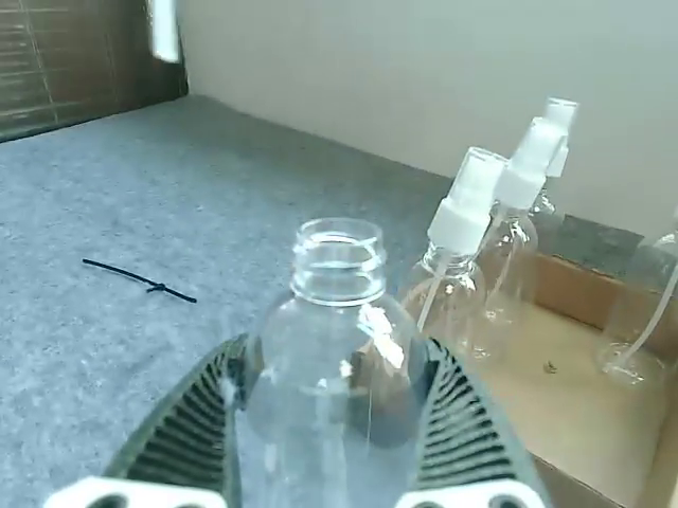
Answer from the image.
**Question:** Turned a quarter turn clockwise, would the cap at (x=460, y=222) sit above the bottle at (x=335, y=359) in the picture? Return JSON.
**Answer:** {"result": "no"}

**Question:** If the robot shifts sideways to the camera's left, does it go toward or away from the cardboard box at (x=601, y=436)? Return JSON.
**Answer:** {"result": "away from"}

**Question:** If the gripper traveled in a straight line from the camera to each object, which trip would be longer, the bottle at (x=335, y=359) or the cap at (x=460, y=222)? Return JSON.
**Answer:** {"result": "the cap"}

**Question:** Which should a helper touch first if told to work through the objects from right to left in this photo, the cap at (x=460, y=222) or the bottle at (x=335, y=359)? Return JSON.
**Answer:** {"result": "the cap"}

**Question:** With only the camera's flash lighting them and equally reflective surfaces, which should I tell someone will look dimmer, the cap at (x=460, y=222) or the bottle at (x=335, y=359)? Return JSON.
**Answer:** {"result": "the cap"}

**Question:** Would the cardboard box at (x=601, y=436) have to move leftward in the picture to reach its centre? Return JSON.
**Answer:** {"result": "yes"}

